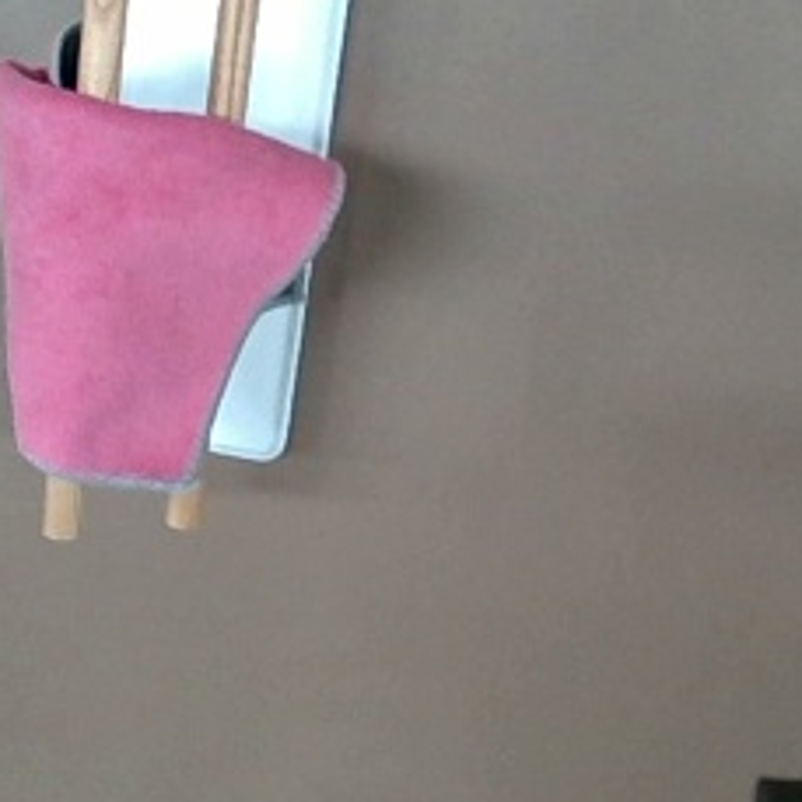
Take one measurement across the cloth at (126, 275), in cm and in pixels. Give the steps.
Physical size ≈ 14.3 cm
Endpoints: (69, 477), (172, 113)
Apparent size = √((172 − 69)² + (477 − 113)²) = 378 px
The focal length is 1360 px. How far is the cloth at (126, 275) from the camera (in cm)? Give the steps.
Distance = focal length × physical size / apparent size = 1360 × 14.3 / 378 = 51.4 cm
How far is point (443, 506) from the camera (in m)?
0.635
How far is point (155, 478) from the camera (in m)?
0.523
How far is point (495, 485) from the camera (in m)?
0.631
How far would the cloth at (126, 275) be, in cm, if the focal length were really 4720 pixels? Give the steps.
Distance = focal length × physical size / apparent size = 4720 × 14.3 / 378 = 178.6 cm
